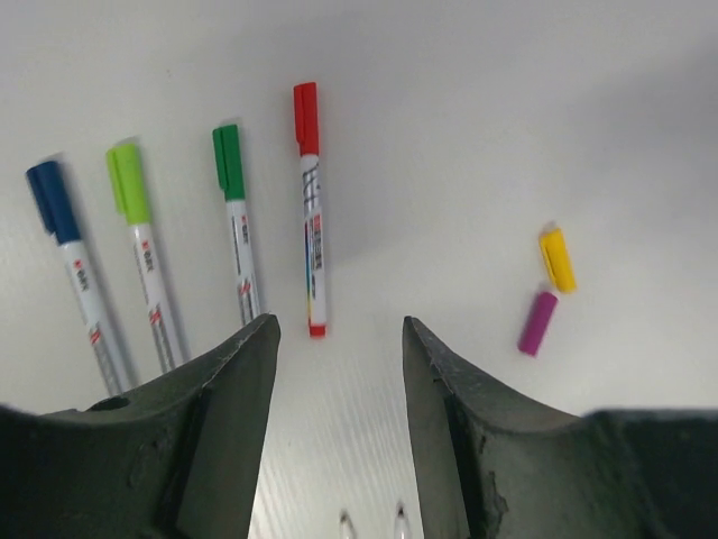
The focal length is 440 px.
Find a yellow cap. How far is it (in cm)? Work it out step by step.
Location: (554, 252)
Endpoints: (549, 233), (566, 292)
Size in the image = √((566 − 549)² + (292 − 233)²) = 61 px
Actual size ≈ 4.0 cm
Depth = focal length × actual size ÷ size in the image = 440 × 4.0 ÷ 61 = 28.9 cm
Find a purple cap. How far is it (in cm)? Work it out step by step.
Location: (544, 303)
Endpoints: (525, 353), (549, 293)
Size in the image = √((549 − 525)² + (353 − 293)²) = 65 px
Actual size ≈ 4.1 cm
Depth = focal length × actual size ÷ size in the image = 440 × 4.1 ÷ 65 = 27.8 cm
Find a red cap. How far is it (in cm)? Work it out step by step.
Location: (305, 92)
Endpoints: (305, 83), (308, 153)
Size in the image = √((308 − 305)² + (153 − 83)²) = 70 px
Actual size ≈ 3.8 cm
Depth = focal length × actual size ÷ size in the image = 440 × 3.8 ÷ 70 = 23.9 cm
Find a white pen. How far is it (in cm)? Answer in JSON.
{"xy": [226, 137], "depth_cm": 23.0}
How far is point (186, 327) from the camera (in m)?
0.23
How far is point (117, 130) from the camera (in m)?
0.23
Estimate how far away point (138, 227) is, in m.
0.22
